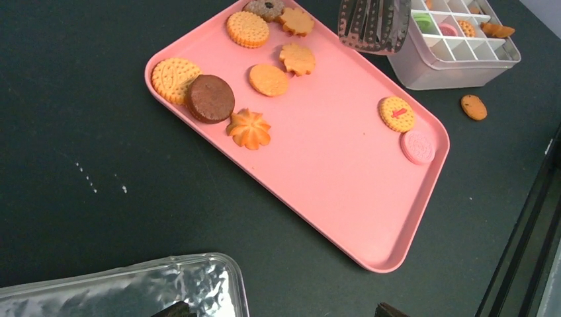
Find the distance between the spot at (244,170) and the camera. 0.258 metres.
Find the depth of the spot at (286,294). 0.239 metres.
Please tell me the depth of the spot at (59,291) as seen from the camera. 0.191 metres.
how far away is the spot at (397,173) from the camera in this shot 0.322 metres.
Work out how far the spot at (227,86) is from the camera's viewpoint. 0.269 metres.
